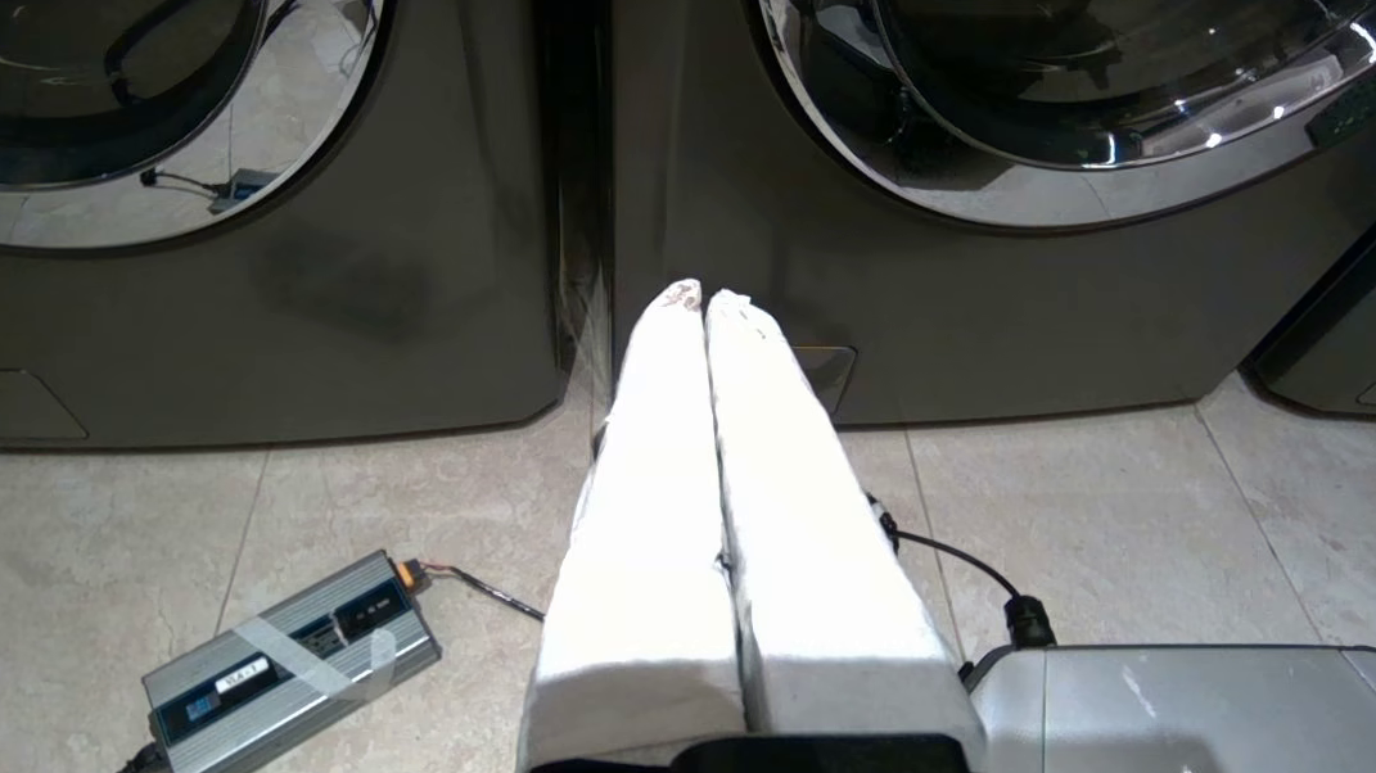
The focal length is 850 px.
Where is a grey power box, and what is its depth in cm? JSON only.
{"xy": [302, 663], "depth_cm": 68.1}
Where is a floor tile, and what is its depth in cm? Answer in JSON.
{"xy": [1091, 502], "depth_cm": 84.8}
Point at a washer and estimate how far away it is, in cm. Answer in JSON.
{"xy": [1022, 130], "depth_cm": 59.2}
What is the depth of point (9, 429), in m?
0.80
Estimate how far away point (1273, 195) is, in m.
0.67
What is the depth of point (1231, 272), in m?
0.74
